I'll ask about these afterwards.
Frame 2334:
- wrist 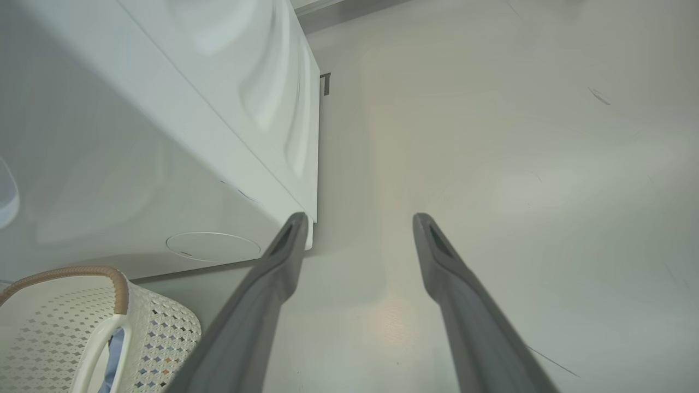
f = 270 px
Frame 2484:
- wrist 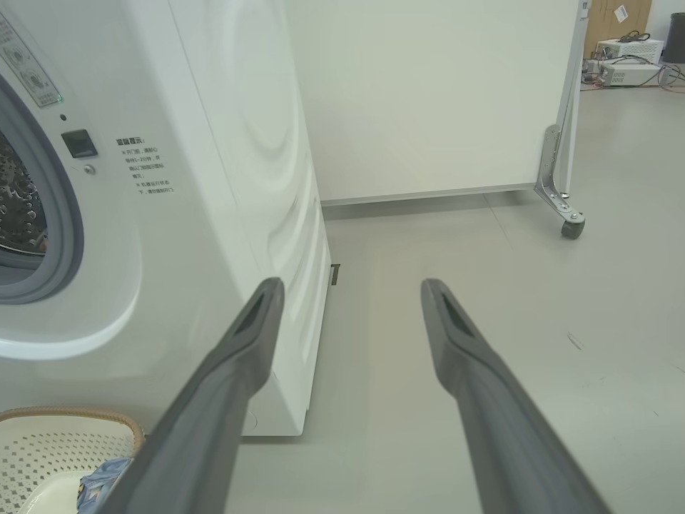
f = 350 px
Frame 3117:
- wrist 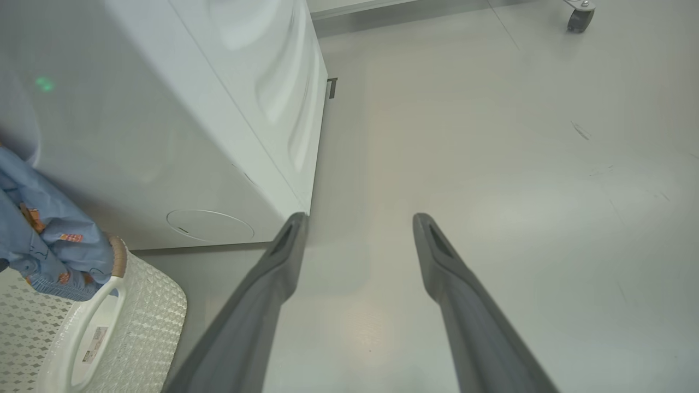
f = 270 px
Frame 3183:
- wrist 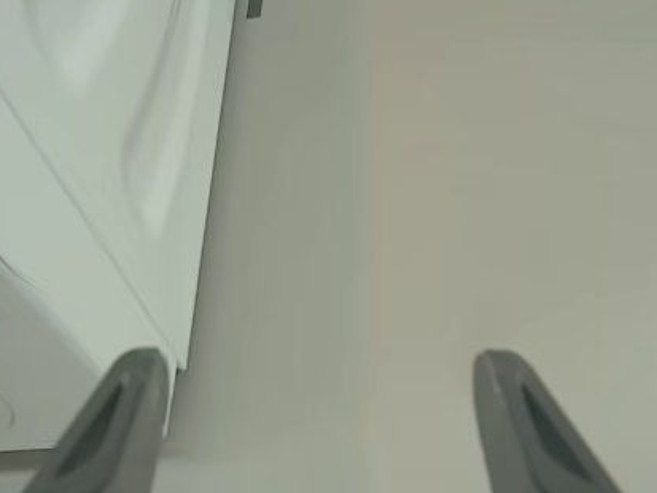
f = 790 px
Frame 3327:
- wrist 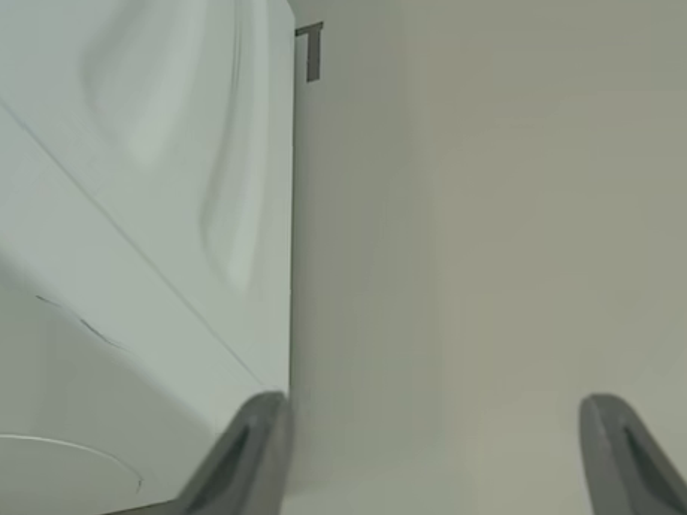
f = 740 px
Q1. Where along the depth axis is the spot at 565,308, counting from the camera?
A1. 41.7 cm.

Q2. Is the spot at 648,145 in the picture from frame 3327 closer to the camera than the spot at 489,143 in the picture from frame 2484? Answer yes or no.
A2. Yes.

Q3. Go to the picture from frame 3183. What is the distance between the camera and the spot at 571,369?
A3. 38.4 cm.

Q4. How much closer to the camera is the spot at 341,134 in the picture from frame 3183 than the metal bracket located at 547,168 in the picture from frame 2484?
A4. 42.5 cm.

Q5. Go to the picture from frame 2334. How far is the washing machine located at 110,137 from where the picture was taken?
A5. 17.7 cm.

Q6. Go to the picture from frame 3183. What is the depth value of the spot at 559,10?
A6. 59.0 cm.

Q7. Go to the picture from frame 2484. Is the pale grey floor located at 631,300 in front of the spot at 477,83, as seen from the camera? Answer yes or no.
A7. Yes.

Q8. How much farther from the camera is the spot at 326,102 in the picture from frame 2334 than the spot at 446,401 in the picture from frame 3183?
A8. 21.7 cm.

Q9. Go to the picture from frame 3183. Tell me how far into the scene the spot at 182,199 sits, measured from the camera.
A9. 44.8 cm.

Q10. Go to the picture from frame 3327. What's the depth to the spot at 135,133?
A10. 34.5 cm.

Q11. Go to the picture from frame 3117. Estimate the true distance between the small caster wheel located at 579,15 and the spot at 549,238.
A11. 59.2 cm.

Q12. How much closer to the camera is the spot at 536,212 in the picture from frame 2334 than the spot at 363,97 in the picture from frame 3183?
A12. 23.8 cm.

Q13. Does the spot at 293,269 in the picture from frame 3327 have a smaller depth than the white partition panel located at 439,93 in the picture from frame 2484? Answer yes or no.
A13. Yes.

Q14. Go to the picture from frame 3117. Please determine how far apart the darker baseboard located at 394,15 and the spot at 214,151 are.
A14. 85.4 cm.

